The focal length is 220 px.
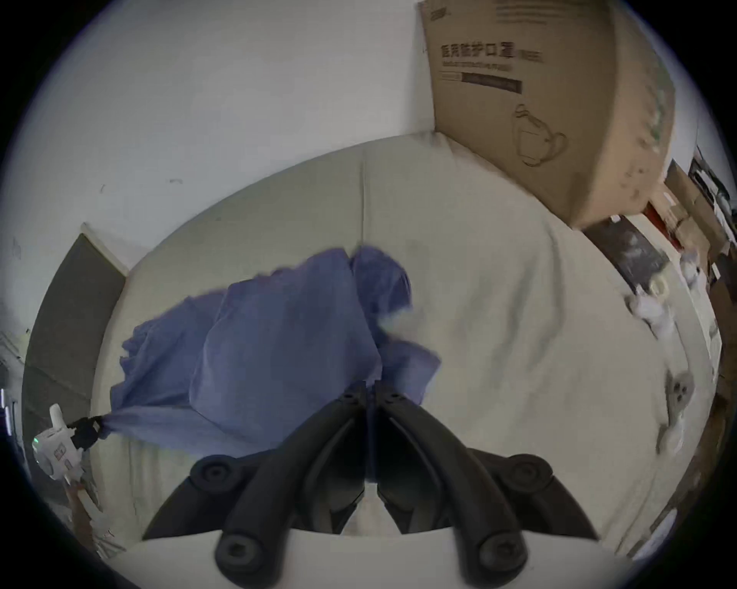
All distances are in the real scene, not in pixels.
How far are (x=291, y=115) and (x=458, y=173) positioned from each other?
519mm

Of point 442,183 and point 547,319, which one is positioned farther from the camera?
point 442,183

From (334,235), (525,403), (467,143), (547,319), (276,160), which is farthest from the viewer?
(276,160)

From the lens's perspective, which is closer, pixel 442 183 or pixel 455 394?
pixel 455 394

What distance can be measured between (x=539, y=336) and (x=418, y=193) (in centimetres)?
30.7

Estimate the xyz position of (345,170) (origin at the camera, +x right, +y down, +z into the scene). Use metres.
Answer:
(-0.057, -0.310, 0.482)

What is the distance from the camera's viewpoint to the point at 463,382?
185 millimetres

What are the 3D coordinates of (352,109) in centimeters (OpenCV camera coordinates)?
(-5.0, -57.5, 51.6)

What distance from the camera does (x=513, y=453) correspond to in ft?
0.445

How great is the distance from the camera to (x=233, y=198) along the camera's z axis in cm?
58.0

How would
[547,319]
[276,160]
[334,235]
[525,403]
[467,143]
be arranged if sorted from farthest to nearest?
[276,160] → [467,143] → [334,235] → [547,319] → [525,403]

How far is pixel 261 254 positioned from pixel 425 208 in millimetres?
296

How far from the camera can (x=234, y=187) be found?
1.996 ft

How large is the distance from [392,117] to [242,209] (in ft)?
1.808

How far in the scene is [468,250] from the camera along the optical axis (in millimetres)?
271

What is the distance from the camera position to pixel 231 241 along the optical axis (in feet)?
1.363

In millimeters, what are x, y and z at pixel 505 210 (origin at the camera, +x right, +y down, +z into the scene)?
(232, -143, 305)

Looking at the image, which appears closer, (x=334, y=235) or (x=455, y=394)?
(x=455, y=394)

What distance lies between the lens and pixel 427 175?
0.399 m

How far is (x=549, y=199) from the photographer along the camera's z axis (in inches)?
11.58

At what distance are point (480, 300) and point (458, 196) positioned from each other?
0.720 ft

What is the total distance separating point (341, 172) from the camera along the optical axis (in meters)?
0.479

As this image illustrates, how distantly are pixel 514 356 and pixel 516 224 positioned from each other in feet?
0.712
